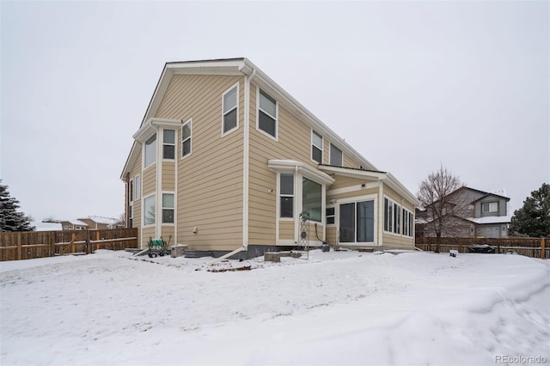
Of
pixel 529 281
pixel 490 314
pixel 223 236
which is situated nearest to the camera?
pixel 490 314

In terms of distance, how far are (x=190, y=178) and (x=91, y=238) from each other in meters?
6.70

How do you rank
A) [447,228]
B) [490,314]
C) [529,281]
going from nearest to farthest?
[490,314] < [529,281] < [447,228]

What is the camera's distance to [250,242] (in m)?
9.05

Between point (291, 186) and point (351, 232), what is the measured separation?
11.5ft

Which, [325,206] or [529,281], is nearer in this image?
[529,281]

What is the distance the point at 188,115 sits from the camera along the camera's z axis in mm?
12461

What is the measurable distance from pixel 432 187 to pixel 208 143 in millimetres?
17473

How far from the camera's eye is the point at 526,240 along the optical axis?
19062mm

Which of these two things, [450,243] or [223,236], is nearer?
[223,236]

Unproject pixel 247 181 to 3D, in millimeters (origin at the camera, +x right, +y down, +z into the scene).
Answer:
(-824, -39, 9148)

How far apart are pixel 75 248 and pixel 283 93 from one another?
11.6 m

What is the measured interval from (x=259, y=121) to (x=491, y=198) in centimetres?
3490

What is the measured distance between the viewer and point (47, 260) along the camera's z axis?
1093cm

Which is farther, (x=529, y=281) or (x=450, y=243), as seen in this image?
(x=450, y=243)

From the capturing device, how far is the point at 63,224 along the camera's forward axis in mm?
53500

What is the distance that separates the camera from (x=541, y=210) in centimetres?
2375

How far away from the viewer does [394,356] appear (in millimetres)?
2484

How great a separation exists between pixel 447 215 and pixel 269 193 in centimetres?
1542

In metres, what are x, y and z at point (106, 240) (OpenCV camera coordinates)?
(-8.36, 2.89, 14.95)

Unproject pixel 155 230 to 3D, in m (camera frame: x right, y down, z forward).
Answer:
(-4.82, 1.93, 12.16)

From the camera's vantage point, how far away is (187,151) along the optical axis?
12.2 meters

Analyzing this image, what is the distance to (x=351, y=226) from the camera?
39.5ft
